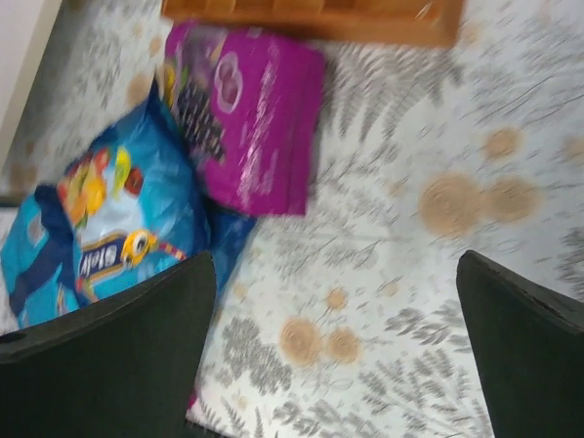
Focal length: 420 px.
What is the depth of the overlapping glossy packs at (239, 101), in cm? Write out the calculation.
Real span ≈ 13.2 cm
Opposite edges: (226, 206), (249, 29)
Apparent span = √((249 - 226)² + (206 - 29)²) = 178 px
Distance from the camera = focal length × real span / apparent span = 420 × 13.2 / 178 = 31.1 cm
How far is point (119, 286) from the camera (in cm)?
35.7
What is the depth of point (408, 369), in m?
0.32
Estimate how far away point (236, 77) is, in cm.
30.1
